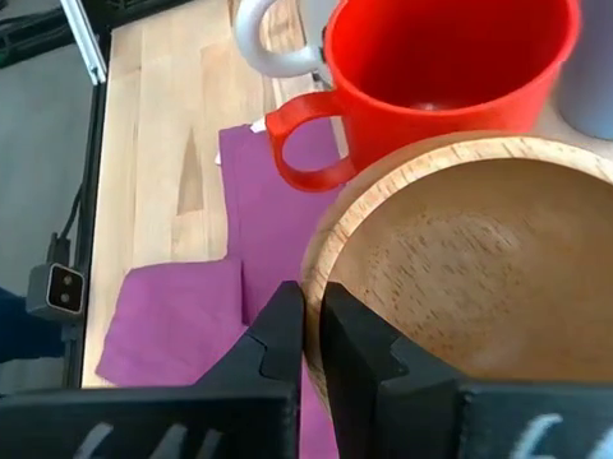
If you measured from the camera, would point [208, 293] or point [160, 130] be closer?

point [208, 293]

Of point [30, 306] and point [312, 64], which one is farther from the camera?

point [30, 306]

Tell me the distance from the viewpoint to point [442, 80]. (Unit: centimetres)

about 22.1 cm

